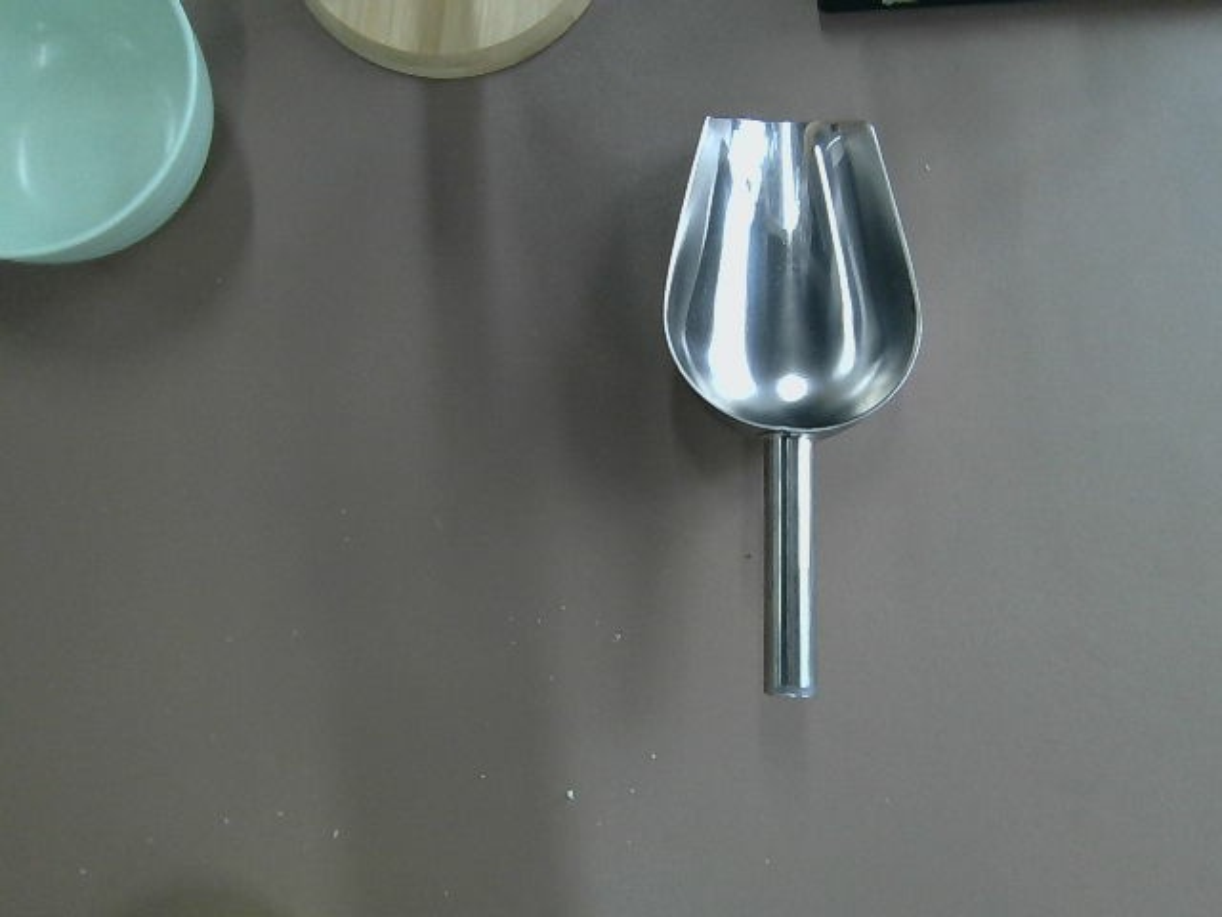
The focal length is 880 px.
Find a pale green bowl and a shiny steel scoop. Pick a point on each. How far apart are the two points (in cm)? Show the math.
Pale green bowl: at (104, 77), depth: about 38.1 cm
Shiny steel scoop: at (791, 291), depth: about 35.5 cm
Offset across the image: about 30.8 cm
Depth offset = 38.1 - 35.5 = 2.6 cm
Distance = sqrt(offset across the image^2 + depth offset^2) = sqrt(30.8^2 + 2.6^2) = 30.9 cm
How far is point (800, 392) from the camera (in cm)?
34.6
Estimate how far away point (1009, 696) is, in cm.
36.0
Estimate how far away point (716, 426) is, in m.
0.37
